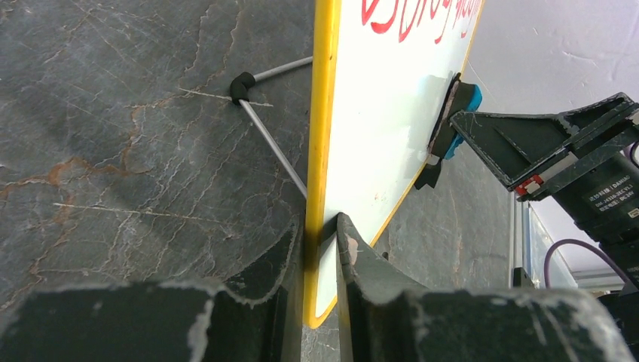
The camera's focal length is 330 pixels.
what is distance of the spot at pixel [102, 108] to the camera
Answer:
About 0.158 meters
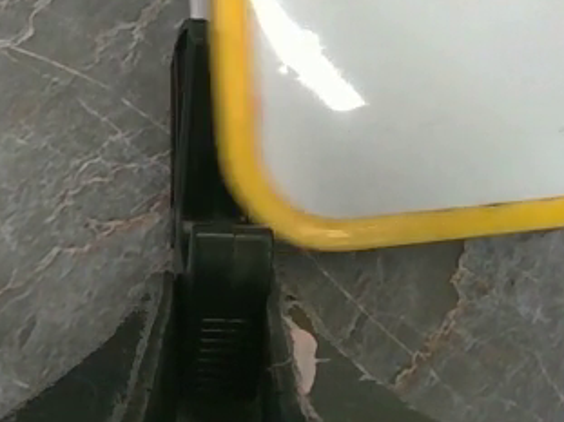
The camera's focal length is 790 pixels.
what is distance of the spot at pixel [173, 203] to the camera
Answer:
About 0.155 meters
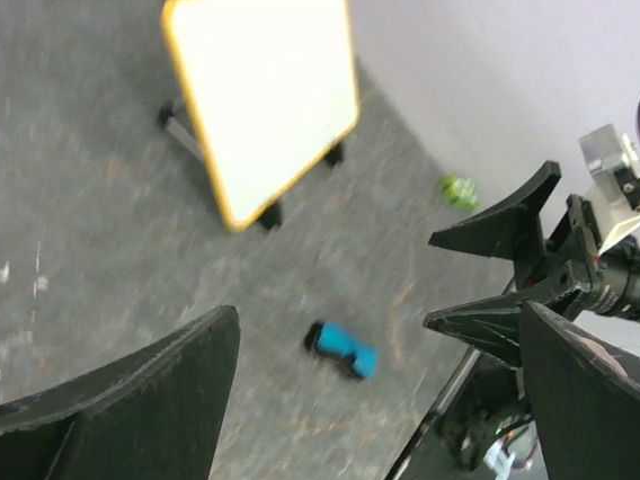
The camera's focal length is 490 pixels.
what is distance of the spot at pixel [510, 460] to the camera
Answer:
About 0.583 meters
